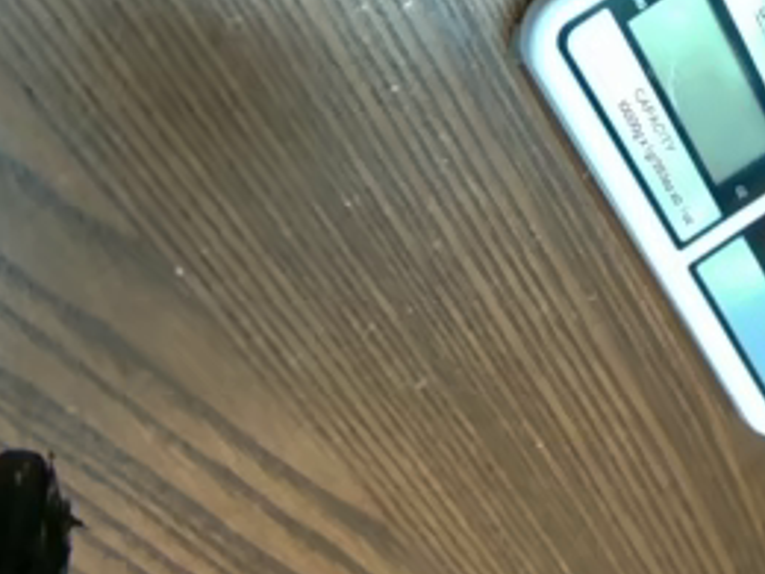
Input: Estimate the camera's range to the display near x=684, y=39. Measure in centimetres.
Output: 22.3 cm
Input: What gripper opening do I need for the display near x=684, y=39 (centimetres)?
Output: 1.9 cm
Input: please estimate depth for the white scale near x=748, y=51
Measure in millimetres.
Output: 228 mm
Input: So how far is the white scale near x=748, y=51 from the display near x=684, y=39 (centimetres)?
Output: 1.7 cm
